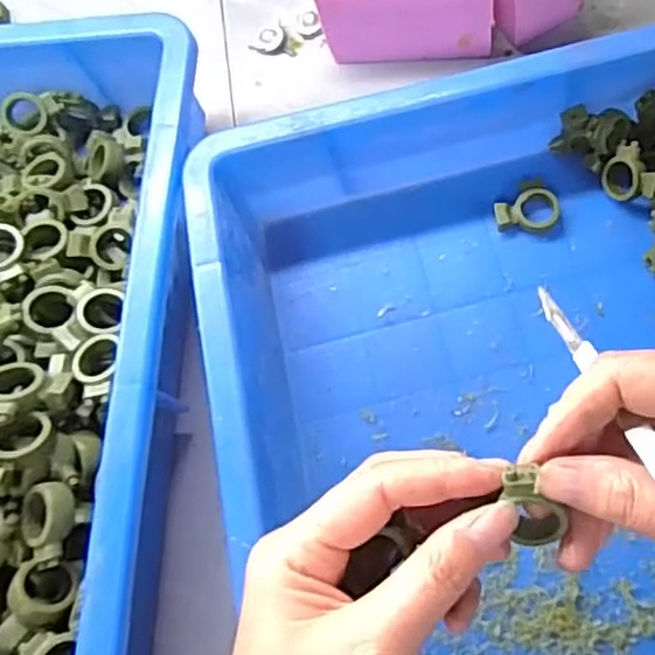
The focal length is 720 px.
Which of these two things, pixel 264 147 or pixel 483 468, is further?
pixel 264 147

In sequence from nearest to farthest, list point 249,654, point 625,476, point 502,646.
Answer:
point 625,476 < point 249,654 < point 502,646

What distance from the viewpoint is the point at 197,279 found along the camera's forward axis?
366 mm

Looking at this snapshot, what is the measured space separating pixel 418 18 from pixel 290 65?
10.0 centimetres

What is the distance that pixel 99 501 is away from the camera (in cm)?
33.9

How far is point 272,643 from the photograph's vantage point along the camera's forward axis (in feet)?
0.816

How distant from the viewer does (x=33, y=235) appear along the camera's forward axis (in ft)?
1.381

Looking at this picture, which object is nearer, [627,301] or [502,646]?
[502,646]

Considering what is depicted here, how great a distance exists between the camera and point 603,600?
13.65 inches

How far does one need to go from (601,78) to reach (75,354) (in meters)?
0.310

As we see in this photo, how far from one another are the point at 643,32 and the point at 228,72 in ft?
0.910

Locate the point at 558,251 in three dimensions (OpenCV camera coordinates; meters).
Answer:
(0.135, -0.045, 0.402)

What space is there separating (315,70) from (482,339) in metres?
0.225

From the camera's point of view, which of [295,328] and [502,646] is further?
[295,328]

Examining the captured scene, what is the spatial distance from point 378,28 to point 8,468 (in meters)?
0.315

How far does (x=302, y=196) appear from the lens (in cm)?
43.6

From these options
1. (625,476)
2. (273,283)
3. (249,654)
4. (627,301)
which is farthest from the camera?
(273,283)

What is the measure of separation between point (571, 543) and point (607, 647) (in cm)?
12.3

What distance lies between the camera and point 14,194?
0.442 m

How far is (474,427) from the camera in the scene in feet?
1.258

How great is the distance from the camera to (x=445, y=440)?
1.270 ft

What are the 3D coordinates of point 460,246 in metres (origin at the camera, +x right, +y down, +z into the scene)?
(0.080, -0.049, 0.416)

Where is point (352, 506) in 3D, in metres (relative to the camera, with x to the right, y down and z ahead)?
(0.011, 0.060, 0.263)
